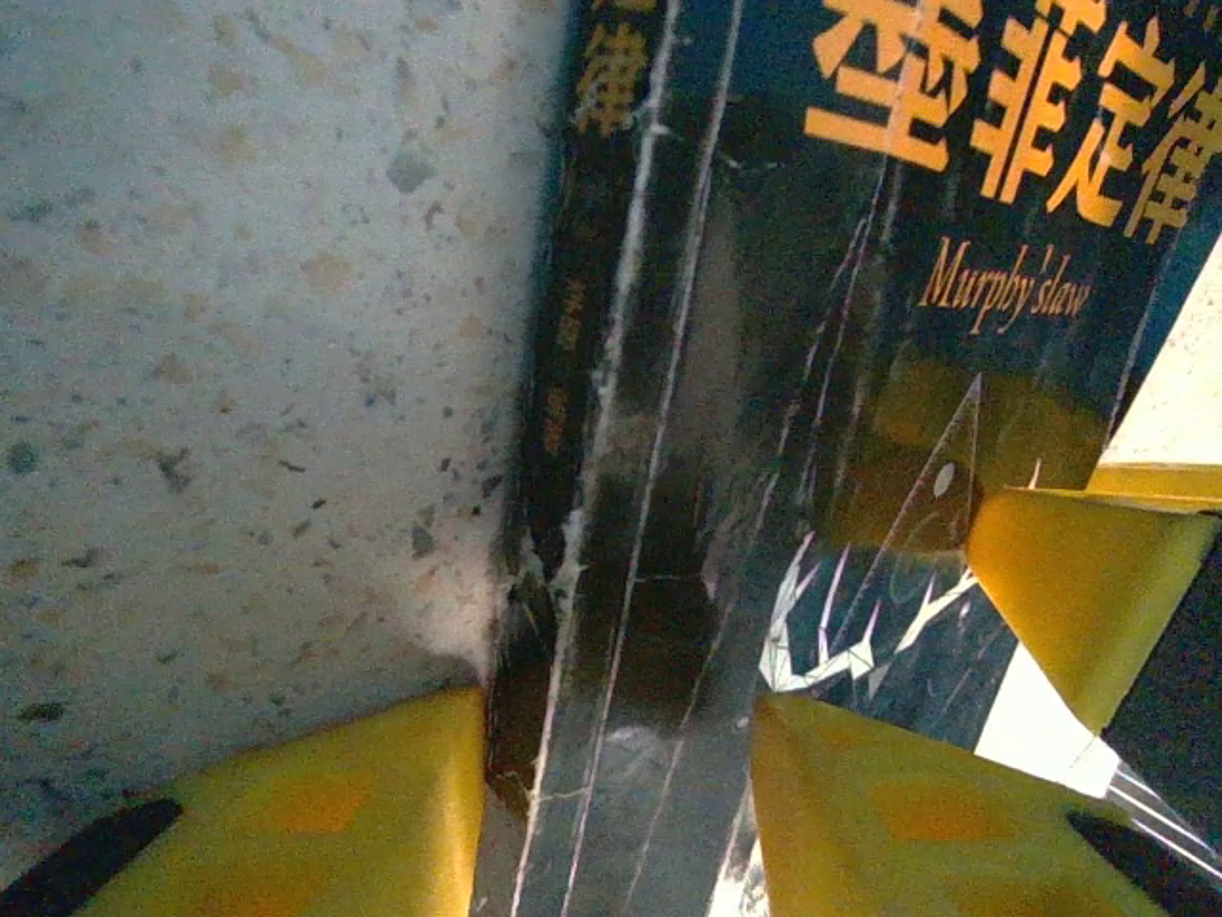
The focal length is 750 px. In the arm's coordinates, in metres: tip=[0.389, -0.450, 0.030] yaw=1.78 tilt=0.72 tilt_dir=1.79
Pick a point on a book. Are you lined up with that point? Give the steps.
Book: at (860, 249)
Going straight down, the gripper lands at: (620, 730)
Gap right in the picture ≈ 0.033 m
Gap up in the picture ≈ 0.055 m
Picture right, in the arm's axes = (cos(yaw), sin(yaw)) = (cos(1.78), sin(1.78)) = (-0.208, 0.978)
Picture up, in the arm's axes = (-sin(yaw), cos(yaw)) = (-0.978, -0.208)
Move = gap right × picture right + gap up × picture up = 0.033 × (-0.208, 0.978) + 0.055 × (-0.978, -0.208) = (-0.061, 0.021) m
Goal = tip + move = (0.389, -0.450) + (-0.061, 0.021) = (0.328, -0.429) m
Distance to move = √((-0.061)² + 0.021²) = 0.065 m
Lined up (within 0.02 m)? 0.065 ≥ 0.02, so no
